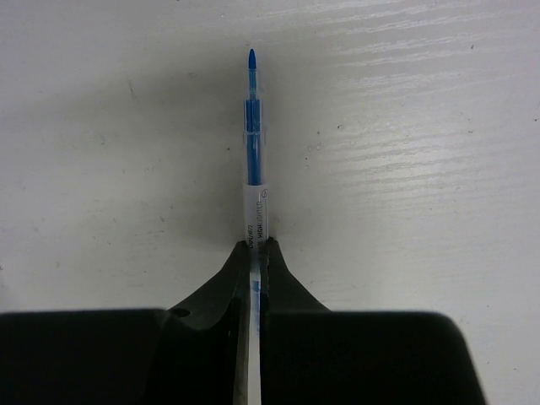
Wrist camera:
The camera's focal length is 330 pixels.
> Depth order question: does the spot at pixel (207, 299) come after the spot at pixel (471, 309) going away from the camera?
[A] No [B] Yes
A
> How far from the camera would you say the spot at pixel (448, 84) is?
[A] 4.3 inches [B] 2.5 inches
A
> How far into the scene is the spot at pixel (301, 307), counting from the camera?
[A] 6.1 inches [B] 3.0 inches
B
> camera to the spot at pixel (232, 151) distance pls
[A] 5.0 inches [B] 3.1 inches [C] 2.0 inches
A
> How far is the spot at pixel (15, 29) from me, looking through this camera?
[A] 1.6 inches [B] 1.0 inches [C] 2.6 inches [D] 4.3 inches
D
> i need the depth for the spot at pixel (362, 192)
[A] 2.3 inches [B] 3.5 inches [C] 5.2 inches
C
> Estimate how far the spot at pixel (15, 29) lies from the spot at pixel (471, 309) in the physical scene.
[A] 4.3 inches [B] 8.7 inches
B
